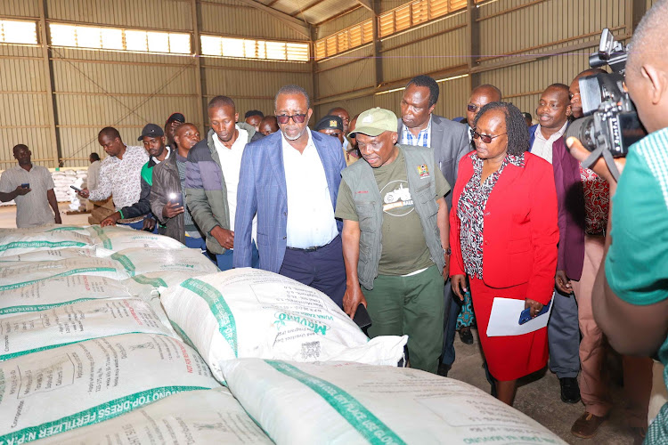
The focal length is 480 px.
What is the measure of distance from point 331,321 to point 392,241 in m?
0.99

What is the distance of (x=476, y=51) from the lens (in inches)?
491

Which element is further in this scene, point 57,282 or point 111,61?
point 111,61

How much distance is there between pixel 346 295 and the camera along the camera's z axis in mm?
2656

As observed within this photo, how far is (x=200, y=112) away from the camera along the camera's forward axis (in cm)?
1697

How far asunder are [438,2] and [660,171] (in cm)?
1409

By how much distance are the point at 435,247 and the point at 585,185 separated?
0.90 metres

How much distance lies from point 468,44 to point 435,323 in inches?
443

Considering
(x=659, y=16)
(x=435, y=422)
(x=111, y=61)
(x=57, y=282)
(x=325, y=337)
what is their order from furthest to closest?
(x=111, y=61) → (x=57, y=282) → (x=325, y=337) → (x=435, y=422) → (x=659, y=16)

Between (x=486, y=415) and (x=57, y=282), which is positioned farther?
(x=57, y=282)

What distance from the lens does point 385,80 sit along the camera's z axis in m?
15.5

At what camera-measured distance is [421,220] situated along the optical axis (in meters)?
2.60

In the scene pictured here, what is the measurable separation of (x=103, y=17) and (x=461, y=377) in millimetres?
16377

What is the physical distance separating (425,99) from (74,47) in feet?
51.1

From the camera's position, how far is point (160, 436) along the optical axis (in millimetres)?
1064

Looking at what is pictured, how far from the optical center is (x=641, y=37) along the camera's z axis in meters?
0.74

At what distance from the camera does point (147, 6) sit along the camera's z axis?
15.8 meters

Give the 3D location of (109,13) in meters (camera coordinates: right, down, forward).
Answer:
(-7.13, -6.65, 15.38)

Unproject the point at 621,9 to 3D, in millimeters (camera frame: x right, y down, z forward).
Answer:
(5486, -4074, 9227)

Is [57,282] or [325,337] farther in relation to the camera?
[57,282]

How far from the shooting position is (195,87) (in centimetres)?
1694

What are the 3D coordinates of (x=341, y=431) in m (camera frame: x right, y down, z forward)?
(0.02, 0.42, 0.97)

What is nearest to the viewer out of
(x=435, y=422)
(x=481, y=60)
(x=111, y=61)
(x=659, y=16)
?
(x=659, y=16)
